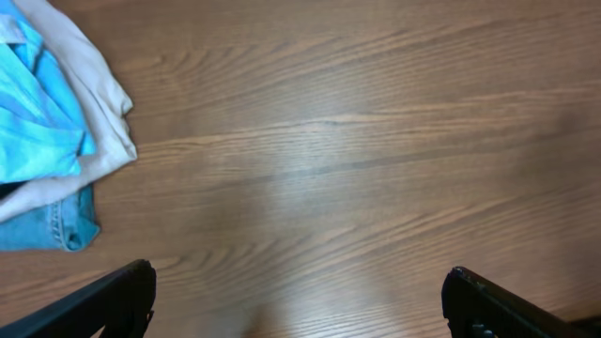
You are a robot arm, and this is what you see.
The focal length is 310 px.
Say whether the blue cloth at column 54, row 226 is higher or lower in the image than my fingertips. Higher.
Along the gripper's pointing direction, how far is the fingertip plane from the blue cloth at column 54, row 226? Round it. 23 centimetres.
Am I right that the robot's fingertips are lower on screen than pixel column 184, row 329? No.
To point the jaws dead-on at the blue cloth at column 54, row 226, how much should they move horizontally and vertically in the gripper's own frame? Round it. Left by 30 centimetres, down by 15 centimetres.
